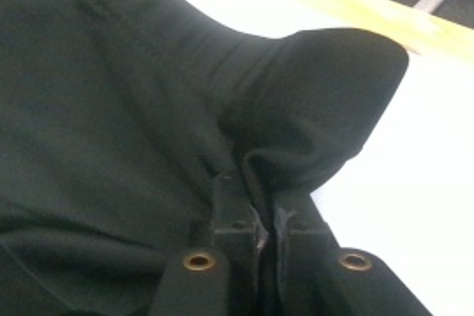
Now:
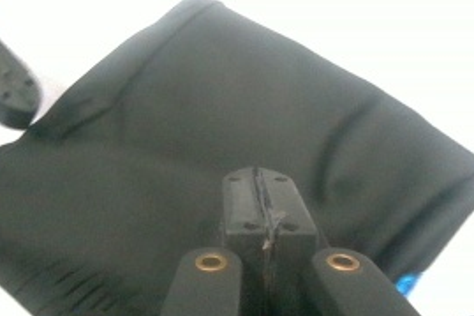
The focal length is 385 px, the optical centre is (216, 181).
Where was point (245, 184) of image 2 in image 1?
moved
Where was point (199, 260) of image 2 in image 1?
on the gripper
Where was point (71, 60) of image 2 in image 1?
out of view
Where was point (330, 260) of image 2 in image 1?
on the gripper
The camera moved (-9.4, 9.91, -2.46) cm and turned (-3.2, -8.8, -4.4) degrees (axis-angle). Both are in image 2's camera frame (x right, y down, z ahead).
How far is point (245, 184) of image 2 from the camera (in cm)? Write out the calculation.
Match in image 1: it moved, so can't triangulate
Estimated depth ≈ 10.1 cm
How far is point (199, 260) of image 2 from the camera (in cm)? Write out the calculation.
Match in image 1: it moves with the camera, so can't triangulate
Estimated depth ≈ 7.2 cm
